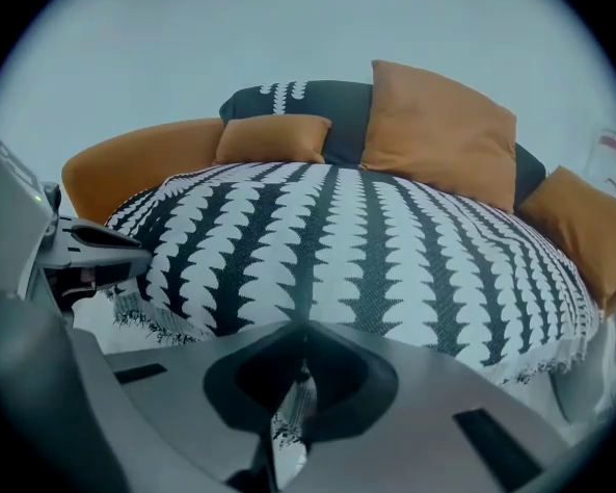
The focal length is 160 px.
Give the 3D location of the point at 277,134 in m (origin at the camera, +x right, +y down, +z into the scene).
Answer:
(-0.085, -0.308, 0.375)

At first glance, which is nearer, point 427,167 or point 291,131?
point 427,167

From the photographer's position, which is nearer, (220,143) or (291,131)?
(291,131)

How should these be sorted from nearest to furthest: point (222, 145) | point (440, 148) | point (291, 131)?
point (440, 148)
point (291, 131)
point (222, 145)

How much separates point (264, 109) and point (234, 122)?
117mm

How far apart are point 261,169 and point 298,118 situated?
208mm

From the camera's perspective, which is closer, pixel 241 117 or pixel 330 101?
pixel 330 101

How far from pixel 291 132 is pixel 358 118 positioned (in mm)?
218

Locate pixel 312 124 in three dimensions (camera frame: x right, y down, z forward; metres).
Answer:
(0.010, -0.338, 0.367)

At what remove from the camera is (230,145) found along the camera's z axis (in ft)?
1.35

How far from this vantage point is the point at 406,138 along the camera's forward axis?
0.956 feet

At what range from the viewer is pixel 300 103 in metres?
0.40

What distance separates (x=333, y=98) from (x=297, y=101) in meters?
0.12

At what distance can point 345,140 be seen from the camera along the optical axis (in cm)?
43.1

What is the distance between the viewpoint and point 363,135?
40.9 cm

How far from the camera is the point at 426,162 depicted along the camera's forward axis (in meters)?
0.29

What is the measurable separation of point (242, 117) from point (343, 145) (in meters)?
0.39

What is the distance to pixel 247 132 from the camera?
0.39 metres

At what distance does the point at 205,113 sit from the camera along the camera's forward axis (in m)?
0.52

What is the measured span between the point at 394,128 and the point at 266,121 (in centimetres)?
35.1

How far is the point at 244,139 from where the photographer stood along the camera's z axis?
397 mm

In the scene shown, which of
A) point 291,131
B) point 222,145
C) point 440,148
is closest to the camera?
point 440,148

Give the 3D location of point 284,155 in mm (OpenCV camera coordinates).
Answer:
(-67, -253, 397)
